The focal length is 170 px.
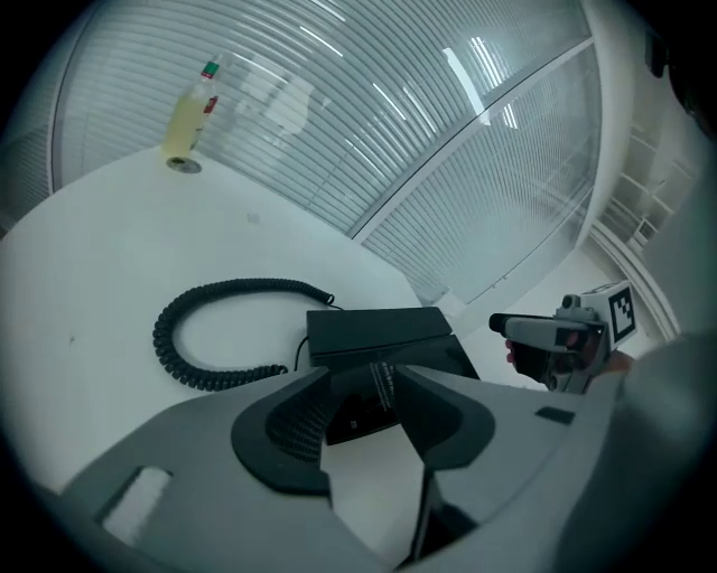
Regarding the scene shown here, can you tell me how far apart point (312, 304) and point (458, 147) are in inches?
22.70

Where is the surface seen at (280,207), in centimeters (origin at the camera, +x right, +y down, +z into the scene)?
(-16.3, -16.2, 31.2)

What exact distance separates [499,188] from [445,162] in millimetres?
304

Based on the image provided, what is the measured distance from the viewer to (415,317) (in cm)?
20.5

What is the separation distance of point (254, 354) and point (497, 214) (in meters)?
0.913

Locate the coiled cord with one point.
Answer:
[166,332]

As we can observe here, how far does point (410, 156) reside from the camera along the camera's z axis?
15.04 inches

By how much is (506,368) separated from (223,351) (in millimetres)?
1641

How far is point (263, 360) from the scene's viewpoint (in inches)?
4.90

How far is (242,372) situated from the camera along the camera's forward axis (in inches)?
3.86

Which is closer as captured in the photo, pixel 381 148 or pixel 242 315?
pixel 242 315

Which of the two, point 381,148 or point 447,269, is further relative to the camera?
point 447,269

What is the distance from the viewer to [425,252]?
66.1 centimetres

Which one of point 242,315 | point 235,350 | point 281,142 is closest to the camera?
point 235,350

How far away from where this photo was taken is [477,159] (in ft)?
1.316

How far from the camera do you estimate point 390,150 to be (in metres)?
0.363

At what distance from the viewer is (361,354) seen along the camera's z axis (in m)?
0.148

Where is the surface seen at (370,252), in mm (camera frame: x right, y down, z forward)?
(33, -108, 537)
